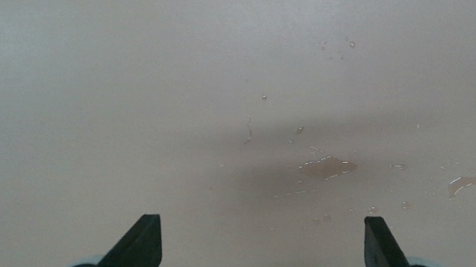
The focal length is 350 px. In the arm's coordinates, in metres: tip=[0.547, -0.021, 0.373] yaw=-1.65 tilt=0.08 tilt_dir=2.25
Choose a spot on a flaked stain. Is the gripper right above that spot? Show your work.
Flaked stain: pixel (328, 167)
Going straight down, the gripper lands at: (294, 98)
Error right in the picture ≈ 0.052 m
Error up in the picture ≈ -0.112 m
Picture right, in the arm's axes = (cos(yaw), sin(yaw)) = (cos(-1.65), sin(-1.65)) = (-0.079, -0.997)
Picture up, in the arm's axes = (-sin(yaw), cos(yaw)) = (0.997, -0.079)
Move = error right × picture right + error up × picture up = 0.052 × (-0.079, -0.997) + (-0.112) × (0.997, -0.079) = (-0.116, -0.043) m
New position = tip + move = (0.547, -0.021) + (-0.116, -0.043) = (0.431, -0.064) m
Length of the move = √((-0.116)² + (-0.043)²) = 0.124 m
Lined up (within 0.02 m)? 0.124 ≥ 0.02, so no
